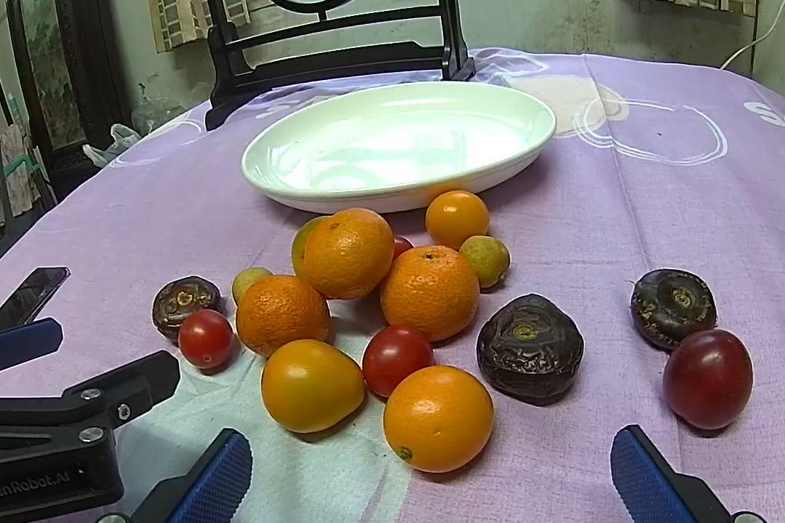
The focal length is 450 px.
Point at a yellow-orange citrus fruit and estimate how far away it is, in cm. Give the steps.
Position in the image: (428, 290)
Endpoints: (388, 273), (477, 309)
Apparent size = sqrt((477 - 388)^2 + (309 - 273)^2) = 96 px
Real size: about 4.3 cm
Depth = focal length * real size / apparent size = 450 * 4.3 / 96 = 20.2 cm
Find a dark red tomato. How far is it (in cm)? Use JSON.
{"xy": [707, 382], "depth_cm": 14.3}
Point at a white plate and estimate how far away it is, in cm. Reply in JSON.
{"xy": [384, 149], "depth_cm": 37.2}
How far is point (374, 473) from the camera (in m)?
0.16
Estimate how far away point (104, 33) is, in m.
1.06
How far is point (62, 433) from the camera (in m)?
0.09
